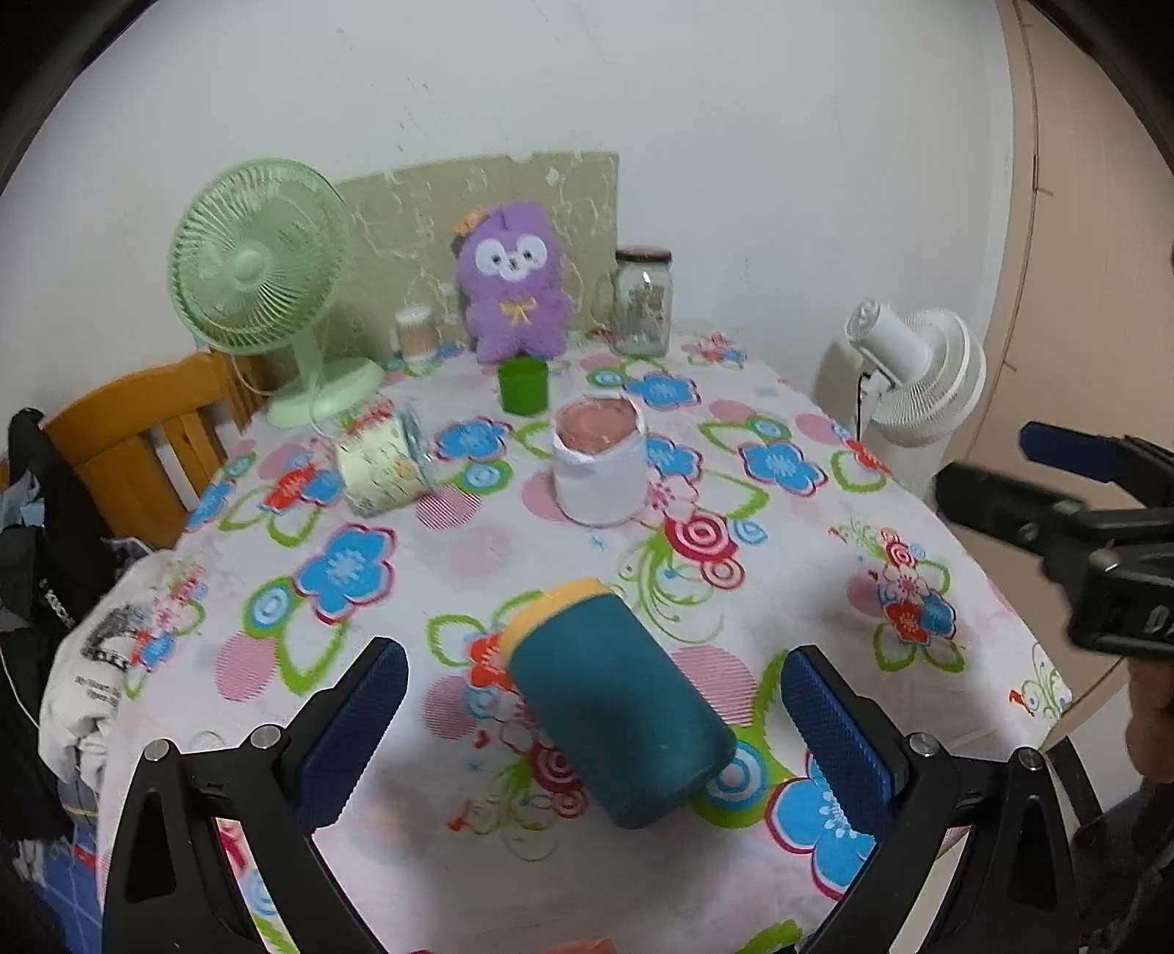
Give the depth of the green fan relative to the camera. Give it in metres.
It's 0.295 m away.
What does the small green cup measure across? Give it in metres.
Somewhere near 0.047 m.
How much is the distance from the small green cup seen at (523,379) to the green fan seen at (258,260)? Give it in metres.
My estimate is 0.307 m.
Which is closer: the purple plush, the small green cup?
Looks like the small green cup.
